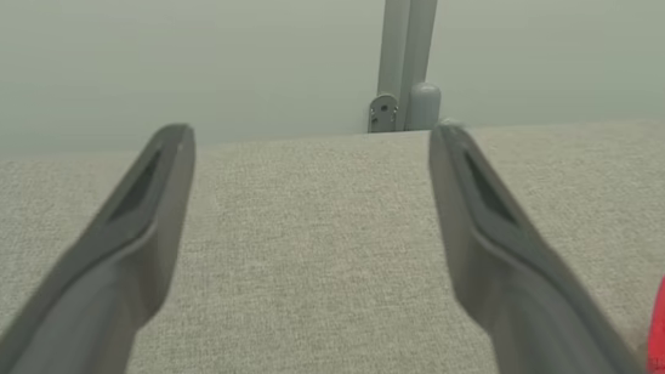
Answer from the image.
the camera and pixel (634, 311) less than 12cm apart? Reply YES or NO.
NO
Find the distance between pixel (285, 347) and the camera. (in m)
0.263
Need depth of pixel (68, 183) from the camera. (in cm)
35.9
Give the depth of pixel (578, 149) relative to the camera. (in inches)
16.7
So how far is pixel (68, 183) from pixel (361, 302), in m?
0.198
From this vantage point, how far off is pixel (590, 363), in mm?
70
